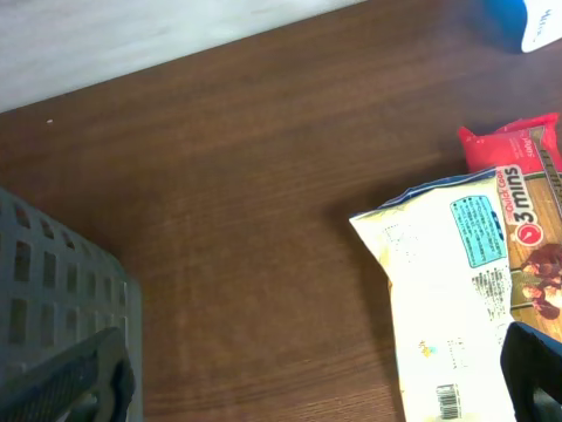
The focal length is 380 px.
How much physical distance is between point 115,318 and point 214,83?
11.56 inches

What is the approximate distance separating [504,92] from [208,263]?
36.1cm

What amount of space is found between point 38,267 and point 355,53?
383mm

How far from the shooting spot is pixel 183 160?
451mm

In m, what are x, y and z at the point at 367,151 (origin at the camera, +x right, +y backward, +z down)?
(0.093, -0.400, -0.063)

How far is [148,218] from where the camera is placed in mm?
435

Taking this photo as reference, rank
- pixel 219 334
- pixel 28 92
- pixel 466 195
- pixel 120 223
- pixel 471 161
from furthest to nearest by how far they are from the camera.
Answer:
pixel 28 92
pixel 120 223
pixel 219 334
pixel 471 161
pixel 466 195

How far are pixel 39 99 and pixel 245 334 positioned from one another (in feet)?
1.42

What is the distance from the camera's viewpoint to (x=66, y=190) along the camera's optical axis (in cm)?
47.6

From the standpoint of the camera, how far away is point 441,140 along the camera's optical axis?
0.39 metres

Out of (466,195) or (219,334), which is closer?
(466,195)

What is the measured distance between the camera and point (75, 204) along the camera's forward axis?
1.524 ft

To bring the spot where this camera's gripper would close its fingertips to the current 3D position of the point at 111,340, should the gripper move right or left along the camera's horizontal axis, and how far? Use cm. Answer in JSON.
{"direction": "left", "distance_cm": 4.8}

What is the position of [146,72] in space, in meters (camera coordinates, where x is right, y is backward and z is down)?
(-0.174, -0.514, -0.181)

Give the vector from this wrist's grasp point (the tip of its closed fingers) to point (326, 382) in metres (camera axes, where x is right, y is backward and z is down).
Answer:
(0.032, -0.237, 0.117)

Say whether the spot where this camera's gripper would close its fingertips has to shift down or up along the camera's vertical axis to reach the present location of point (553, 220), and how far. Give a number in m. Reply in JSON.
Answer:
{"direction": "up", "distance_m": 0.026}

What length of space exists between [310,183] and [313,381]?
0.632 ft

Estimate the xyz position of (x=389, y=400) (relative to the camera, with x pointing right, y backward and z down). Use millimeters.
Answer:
(92, -314, 161)

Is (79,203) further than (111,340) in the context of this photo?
Yes

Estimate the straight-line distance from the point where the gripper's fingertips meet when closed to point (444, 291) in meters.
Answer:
0.24

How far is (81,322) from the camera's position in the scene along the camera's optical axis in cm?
28.5

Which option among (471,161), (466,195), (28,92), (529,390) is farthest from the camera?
(28,92)

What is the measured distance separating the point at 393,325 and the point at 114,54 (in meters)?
0.46

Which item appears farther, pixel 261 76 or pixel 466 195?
pixel 261 76

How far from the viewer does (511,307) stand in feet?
0.94

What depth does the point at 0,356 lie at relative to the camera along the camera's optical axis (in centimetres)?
21.2

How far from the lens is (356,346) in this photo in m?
0.34
